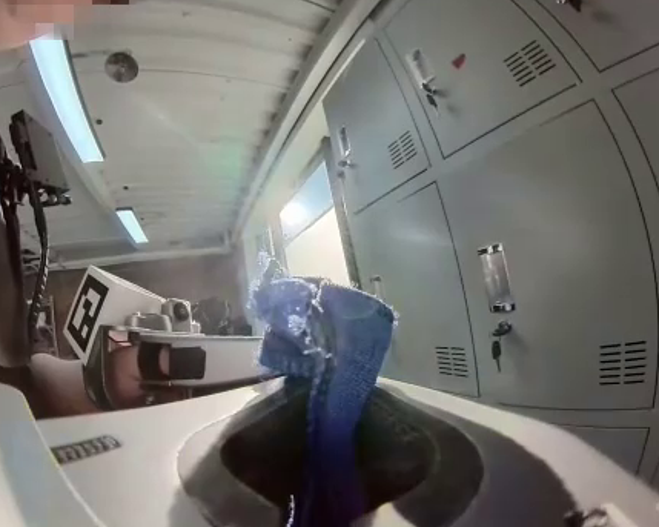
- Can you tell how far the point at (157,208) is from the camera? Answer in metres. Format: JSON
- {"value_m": 2.628}
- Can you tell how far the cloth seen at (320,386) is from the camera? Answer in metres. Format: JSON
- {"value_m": 0.080}
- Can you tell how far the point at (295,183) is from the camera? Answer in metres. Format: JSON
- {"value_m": 2.681}
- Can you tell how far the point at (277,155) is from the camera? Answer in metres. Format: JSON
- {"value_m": 2.276}
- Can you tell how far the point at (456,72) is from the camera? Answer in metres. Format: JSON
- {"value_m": 0.352}
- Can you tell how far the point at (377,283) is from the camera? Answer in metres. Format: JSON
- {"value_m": 0.611}
